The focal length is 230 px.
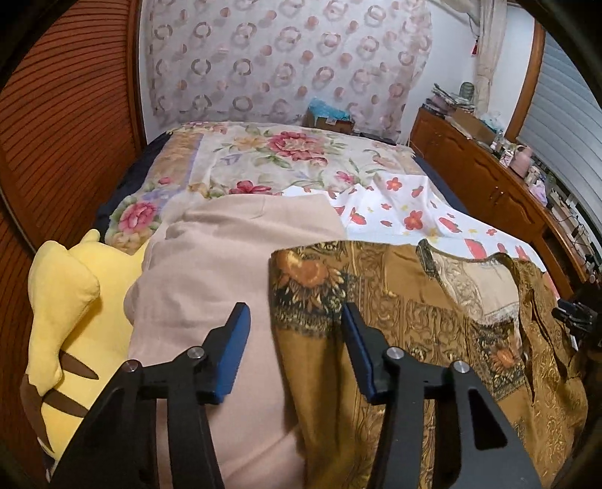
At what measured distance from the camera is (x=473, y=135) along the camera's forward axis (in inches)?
43.91

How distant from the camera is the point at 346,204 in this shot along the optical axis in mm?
585

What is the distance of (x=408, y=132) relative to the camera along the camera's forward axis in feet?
5.737

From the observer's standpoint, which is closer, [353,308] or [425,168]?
[353,308]

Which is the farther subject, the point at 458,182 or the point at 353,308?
the point at 458,182

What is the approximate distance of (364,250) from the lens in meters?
0.169

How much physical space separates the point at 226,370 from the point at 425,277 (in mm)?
186

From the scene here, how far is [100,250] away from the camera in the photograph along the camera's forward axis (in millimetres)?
265

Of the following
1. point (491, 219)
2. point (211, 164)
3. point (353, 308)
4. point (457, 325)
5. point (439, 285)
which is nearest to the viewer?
point (353, 308)

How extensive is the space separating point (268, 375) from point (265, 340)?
19 mm

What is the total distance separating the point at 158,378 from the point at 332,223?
161mm

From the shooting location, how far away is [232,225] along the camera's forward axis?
162 mm

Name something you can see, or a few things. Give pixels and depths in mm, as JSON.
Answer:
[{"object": "beige garment", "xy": [211, 271], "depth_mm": 135}, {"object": "bed", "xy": [263, 158], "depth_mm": 823}]

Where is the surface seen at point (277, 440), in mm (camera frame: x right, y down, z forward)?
(-9, 93, 88)

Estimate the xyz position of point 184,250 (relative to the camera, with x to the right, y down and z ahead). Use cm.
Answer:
(-7.3, -0.2, 14.3)

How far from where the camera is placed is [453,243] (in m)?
0.245

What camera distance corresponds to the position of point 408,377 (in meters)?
0.061

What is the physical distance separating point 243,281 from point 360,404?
9.4cm
